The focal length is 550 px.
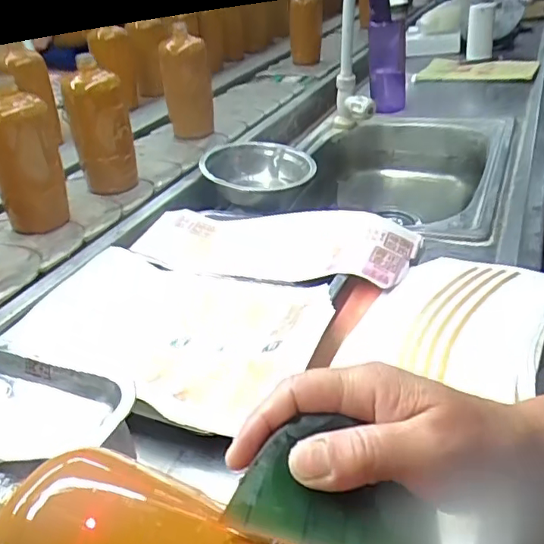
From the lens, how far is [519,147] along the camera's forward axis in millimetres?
827

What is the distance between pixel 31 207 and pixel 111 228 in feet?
0.394

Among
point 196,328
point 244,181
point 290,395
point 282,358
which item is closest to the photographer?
point 290,395

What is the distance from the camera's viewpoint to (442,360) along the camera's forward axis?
0.505 m

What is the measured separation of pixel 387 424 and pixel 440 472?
27mm

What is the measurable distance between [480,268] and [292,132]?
67.3cm

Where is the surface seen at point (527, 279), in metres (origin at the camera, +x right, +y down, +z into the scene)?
(0.261, 0.007, 0.565)

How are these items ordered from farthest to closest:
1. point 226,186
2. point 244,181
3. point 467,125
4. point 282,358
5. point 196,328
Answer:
point 467,125
point 244,181
point 226,186
point 196,328
point 282,358

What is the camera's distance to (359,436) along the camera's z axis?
223mm

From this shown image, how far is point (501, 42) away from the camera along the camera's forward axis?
57.84 inches

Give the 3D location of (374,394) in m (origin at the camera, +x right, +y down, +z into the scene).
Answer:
(0.044, 0.053, 0.238)

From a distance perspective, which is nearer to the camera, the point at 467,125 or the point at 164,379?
the point at 164,379

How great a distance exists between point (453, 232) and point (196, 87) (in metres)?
0.596

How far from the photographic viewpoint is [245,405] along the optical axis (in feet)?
1.501

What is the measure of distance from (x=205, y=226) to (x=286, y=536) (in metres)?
0.553

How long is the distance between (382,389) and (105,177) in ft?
2.358

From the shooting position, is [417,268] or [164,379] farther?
[417,268]

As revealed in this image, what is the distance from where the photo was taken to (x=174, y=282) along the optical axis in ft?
2.070

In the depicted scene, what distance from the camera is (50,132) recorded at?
0.733 metres

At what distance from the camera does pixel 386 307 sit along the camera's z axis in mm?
546

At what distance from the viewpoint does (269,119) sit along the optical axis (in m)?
1.126

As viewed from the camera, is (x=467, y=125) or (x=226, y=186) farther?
(x=467, y=125)

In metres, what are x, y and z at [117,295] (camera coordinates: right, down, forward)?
(-0.168, 0.026, 0.600)
